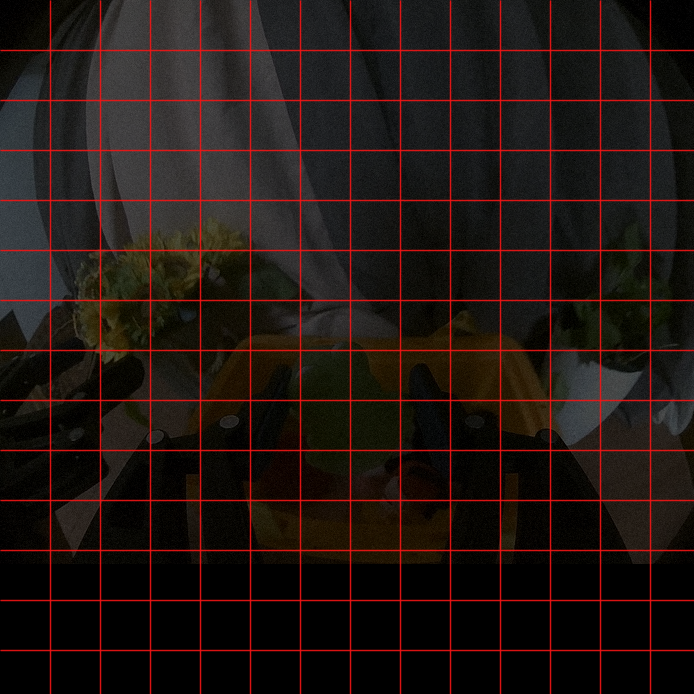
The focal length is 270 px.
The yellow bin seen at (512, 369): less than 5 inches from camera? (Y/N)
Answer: N
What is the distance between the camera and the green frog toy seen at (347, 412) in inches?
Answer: 3.8 inches
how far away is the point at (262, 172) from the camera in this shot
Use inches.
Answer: 12.4 inches
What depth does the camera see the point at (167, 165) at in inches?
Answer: 12.2 inches
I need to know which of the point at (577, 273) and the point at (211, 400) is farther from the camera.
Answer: the point at (577, 273)
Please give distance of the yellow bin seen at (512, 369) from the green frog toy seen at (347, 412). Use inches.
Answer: 7.6 inches
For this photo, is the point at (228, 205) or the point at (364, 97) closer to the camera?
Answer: the point at (364, 97)
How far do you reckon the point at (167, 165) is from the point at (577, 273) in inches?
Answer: 25.5 inches
